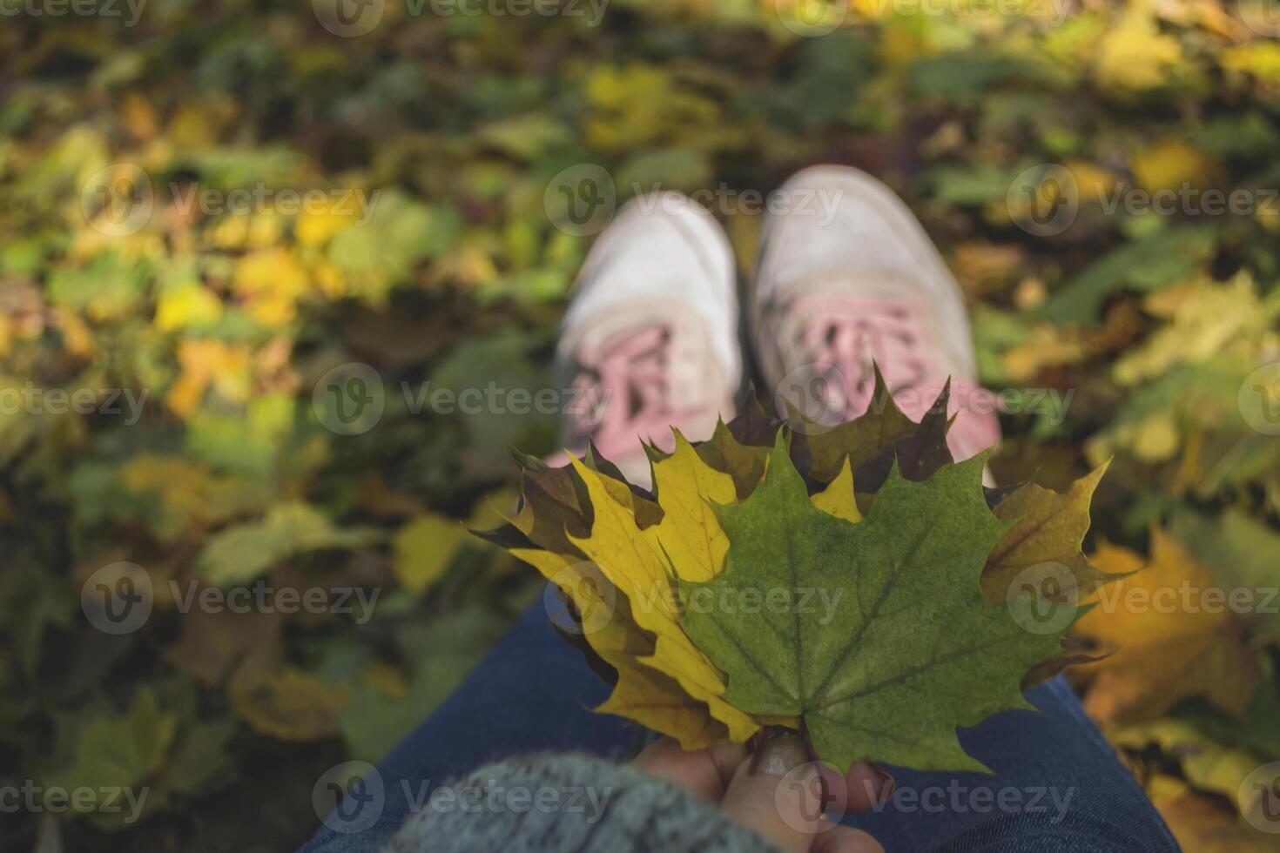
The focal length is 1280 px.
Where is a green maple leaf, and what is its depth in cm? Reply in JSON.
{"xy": [865, 618], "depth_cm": 45.8}
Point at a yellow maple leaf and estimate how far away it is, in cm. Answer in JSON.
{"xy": [653, 599], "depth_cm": 46.3}
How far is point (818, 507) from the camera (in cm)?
45.4
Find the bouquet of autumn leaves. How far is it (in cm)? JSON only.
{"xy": [811, 582], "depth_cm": 45.9}
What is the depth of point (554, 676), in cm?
63.6
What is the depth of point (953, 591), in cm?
45.1
